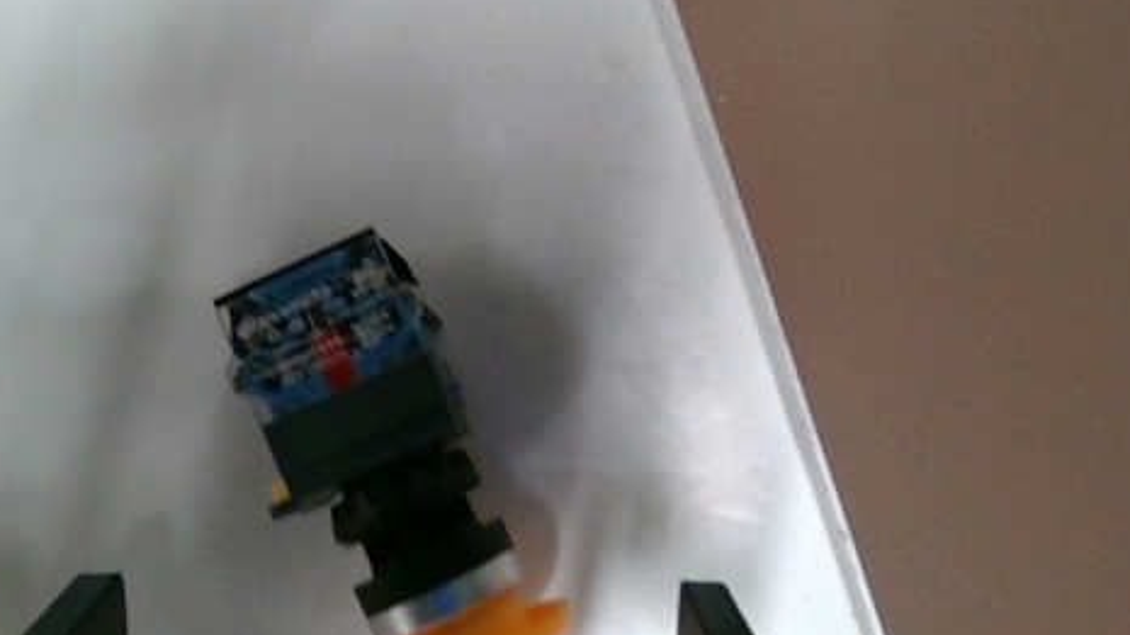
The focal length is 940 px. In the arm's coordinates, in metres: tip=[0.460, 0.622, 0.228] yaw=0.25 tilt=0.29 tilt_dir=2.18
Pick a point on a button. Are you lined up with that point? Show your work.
Button: pixel (375, 448)
Going straight down, the gripper lands at: (410, 604)
Error right in the image ~ -0.004 m
Error up in the image ~ 0.027 m
Image right, in the arm's axes = (cos(yaw), sin(yaw)) = (cos(0.25), sin(0.25)) = (0.969, 0.247)
Image up, in the arm's axes = (-sin(yaw), cos(yaw)) = (-0.247, 0.969)
Move = error right * image right + error up * image up = -0.004 * (0.969, 0.247) + 0.027 * (-0.247, 0.969) = (-0.011, 0.025) m
Target = tip + move = (0.460, 0.622) + (-0.011, 0.025) = (0.449, 0.647) m
Distance to move = sqrt((-0.011)**2 + 0.025**2) = 0.027 m
Lined up (within 0.02 m)? 0.027 >= 0.02, so no
